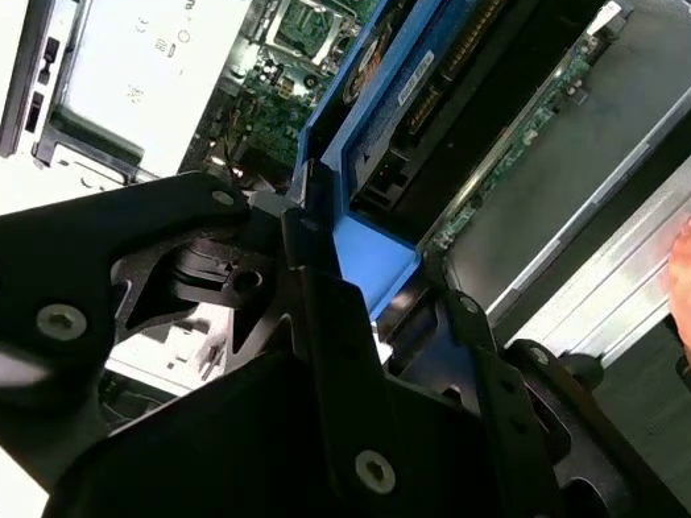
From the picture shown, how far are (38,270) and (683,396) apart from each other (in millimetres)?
2099

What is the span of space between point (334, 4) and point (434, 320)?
1.131 feet

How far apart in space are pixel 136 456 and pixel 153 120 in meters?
0.284

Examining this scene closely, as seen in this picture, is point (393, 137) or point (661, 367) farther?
point (661, 367)

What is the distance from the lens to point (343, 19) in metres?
0.401

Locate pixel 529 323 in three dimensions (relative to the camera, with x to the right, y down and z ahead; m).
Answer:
(0.208, 0.073, 0.599)

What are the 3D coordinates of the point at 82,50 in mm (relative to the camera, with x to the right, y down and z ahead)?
(-148, -117, 284)

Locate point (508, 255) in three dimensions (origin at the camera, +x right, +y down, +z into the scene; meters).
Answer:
(0.122, -0.003, 0.395)

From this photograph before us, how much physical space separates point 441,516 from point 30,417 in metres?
0.055

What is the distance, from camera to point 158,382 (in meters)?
0.653

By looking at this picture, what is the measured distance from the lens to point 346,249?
134 millimetres

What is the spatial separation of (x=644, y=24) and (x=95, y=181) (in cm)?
40.6

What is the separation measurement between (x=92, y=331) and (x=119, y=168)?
275 mm

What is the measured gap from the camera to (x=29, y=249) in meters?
0.073

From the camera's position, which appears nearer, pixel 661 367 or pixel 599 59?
pixel 599 59

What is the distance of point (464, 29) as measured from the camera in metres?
0.120

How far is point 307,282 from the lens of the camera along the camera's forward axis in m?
0.094

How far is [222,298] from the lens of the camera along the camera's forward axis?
0.357ft

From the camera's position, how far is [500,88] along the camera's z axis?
0.400ft

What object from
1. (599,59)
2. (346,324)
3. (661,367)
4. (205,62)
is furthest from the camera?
(661,367)

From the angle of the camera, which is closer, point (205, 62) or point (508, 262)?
point (205, 62)

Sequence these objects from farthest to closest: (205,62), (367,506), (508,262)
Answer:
1. (508,262)
2. (205,62)
3. (367,506)

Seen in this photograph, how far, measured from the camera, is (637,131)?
327 mm
